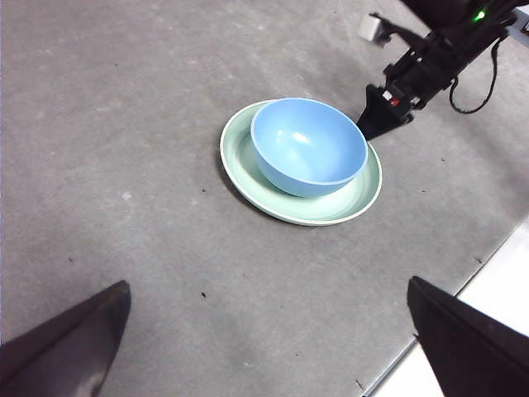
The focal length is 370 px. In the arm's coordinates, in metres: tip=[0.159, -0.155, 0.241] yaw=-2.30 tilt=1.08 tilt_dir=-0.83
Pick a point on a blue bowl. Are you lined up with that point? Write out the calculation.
Blue bowl: at (311, 149)
Spot straight below the gripper: below the image
Error right in the image ≈ 0.086 m
Error up in the image ≈ 0.302 m
Image right, in the arm's axes = (cos(yaw), sin(yaw)) = (cos(-2.30), sin(-2.30)) = (-0.666, -0.746)
Image up, in the arm's axes = (-sin(yaw), cos(yaw)) = (0.746, -0.666)
Move = error right × image right + error up × image up = 0.086 × (-0.666, -0.746) + 0.302 × (0.746, -0.666) = (0.168, -0.265) m
New position = tip + move = (0.159, -0.155) + (0.168, -0.265) = (0.327, -0.420) m
Length of the move = √(0.168² + (-0.265)²) = 0.314 m
Lined up (within 0.02 m)? 0.314 ≥ 0.02, so no
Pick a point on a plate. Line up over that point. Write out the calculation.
Plate: at (333, 208)
Spot straight below the gripper: below the image
Error right in the image ≈ 0.110 m
Error up in the image ≈ 0.216 m
Image right, in the arm's axes = (cos(yaw), sin(yaw)) = (cos(-2.30), sin(-2.30)) = (-0.666, -0.746)
Image up, in the arm's axes = (-sin(yaw), cos(yaw)) = (0.746, -0.666)
Move = error right × image right + error up × image up = 0.110 × (-0.666, -0.746) + 0.216 × (0.746, -0.666) = (0.088, -0.226) m
New position = tip + move = (0.159, -0.155) + (0.088, -0.226) = (0.247, -0.381) m
Length of the move = √(0.088² + (-0.226)²) = 0.243 m
Lined up to begin with (within 0.02 m)? 0.243 ≥ 0.02, so no
